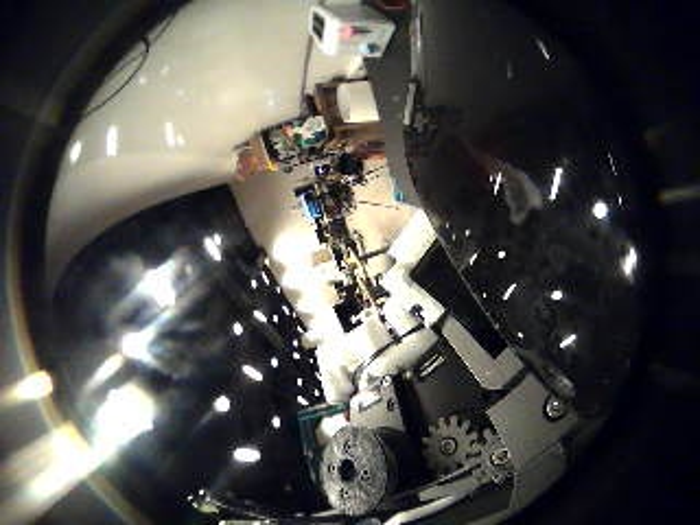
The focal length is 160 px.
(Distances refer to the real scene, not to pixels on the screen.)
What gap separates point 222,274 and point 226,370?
2.304 m

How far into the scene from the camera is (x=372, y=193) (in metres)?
2.821

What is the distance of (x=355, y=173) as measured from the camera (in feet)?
9.076

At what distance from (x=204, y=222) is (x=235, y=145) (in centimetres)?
285.9

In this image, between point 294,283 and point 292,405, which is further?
point 294,283

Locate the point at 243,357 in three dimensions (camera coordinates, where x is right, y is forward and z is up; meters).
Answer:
(-2.501, 3.155, -2.354)

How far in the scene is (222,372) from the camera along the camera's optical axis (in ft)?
7.682

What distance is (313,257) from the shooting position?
5.894 meters

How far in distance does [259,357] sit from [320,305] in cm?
326.7

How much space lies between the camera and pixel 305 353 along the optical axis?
20.428 ft

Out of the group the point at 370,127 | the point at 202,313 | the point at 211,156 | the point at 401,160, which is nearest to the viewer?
the point at 401,160

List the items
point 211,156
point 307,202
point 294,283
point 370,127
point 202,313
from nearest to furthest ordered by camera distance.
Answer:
1. point 370,127
2. point 211,156
3. point 202,313
4. point 307,202
5. point 294,283

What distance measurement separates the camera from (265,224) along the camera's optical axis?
17.623ft

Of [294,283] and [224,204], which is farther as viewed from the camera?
[294,283]

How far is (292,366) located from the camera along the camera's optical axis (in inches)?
193.33

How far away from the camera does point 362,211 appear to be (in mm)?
3701

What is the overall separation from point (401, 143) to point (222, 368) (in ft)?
13.947

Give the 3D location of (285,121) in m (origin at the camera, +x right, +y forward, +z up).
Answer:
(-0.741, 1.500, 1.611)

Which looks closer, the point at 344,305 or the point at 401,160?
the point at 401,160

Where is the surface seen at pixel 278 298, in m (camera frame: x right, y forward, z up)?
(-2.689, 6.001, -1.524)

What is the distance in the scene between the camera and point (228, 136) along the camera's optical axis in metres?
1.289

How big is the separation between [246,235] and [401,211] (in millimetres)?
5302

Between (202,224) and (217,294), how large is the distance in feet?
5.980
